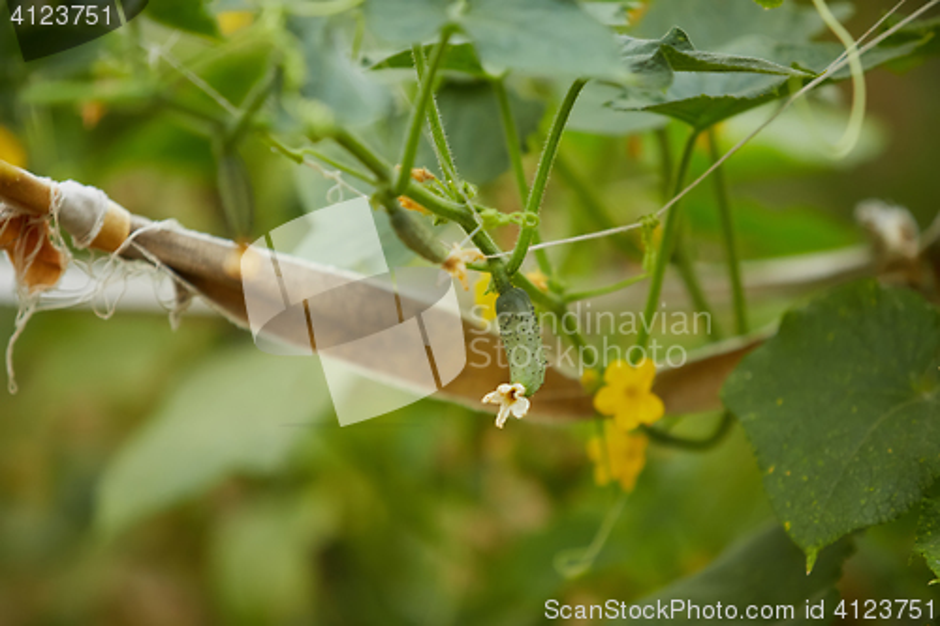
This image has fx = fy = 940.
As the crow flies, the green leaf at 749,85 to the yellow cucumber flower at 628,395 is 6.1 in.
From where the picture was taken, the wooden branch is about 17.3 in away.
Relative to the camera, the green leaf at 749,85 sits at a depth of 17.2 in.
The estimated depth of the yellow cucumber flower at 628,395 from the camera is 17.6 in.
